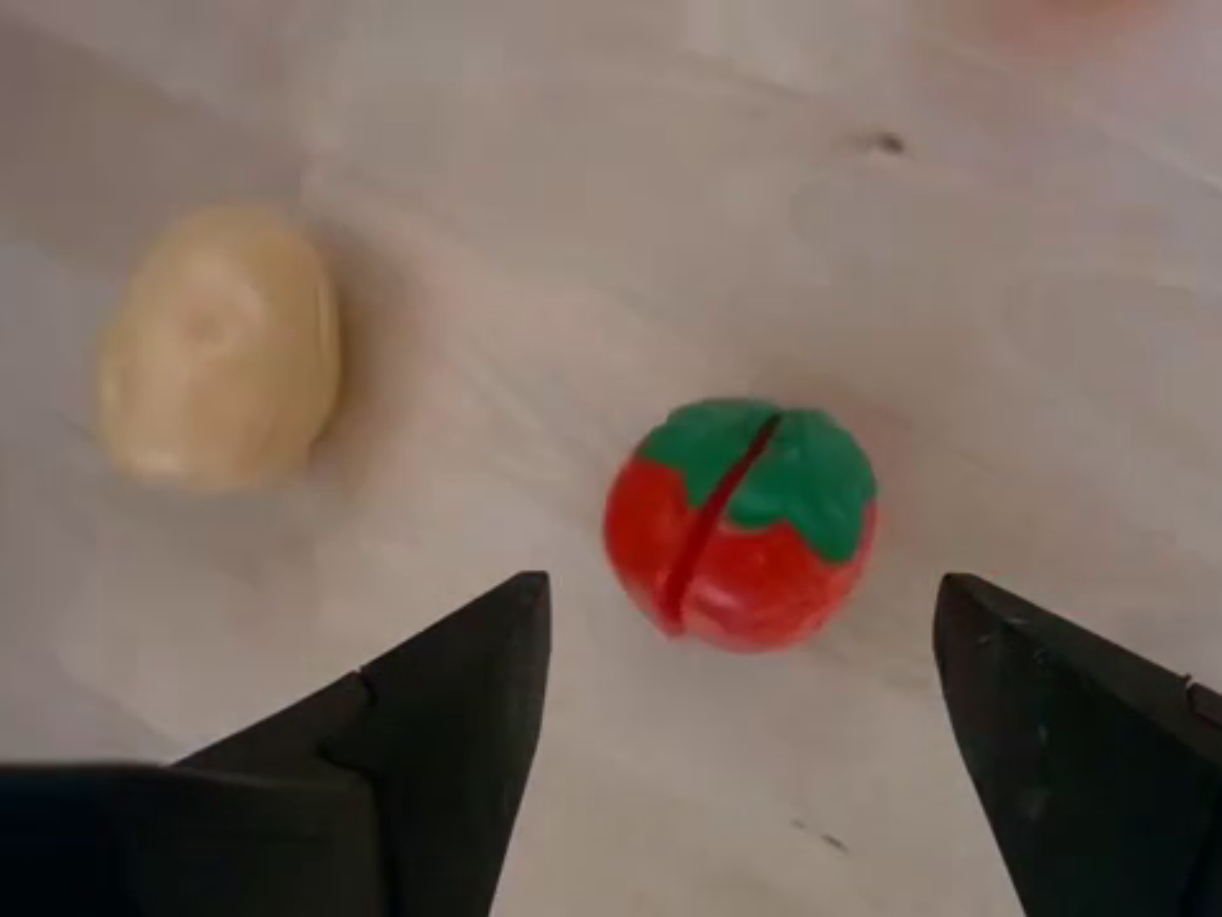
Q1. With sorted(objs, key=lambda o: -o.x), would the tan potato appear after or before a detection at the image's centre column? Format: JSON
A1. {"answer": "after"}

Q2. Which side edge of the frame is the tan potato closest to: right or left? Format: JSON
A2. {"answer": "left"}

Q3. Using screen coordinates where y increases downward, is the dy needed to move a cursor from the red toy tomato at (x=742, y=520) to the tan potato negative or positive? Format: JSON
A3. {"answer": "negative"}

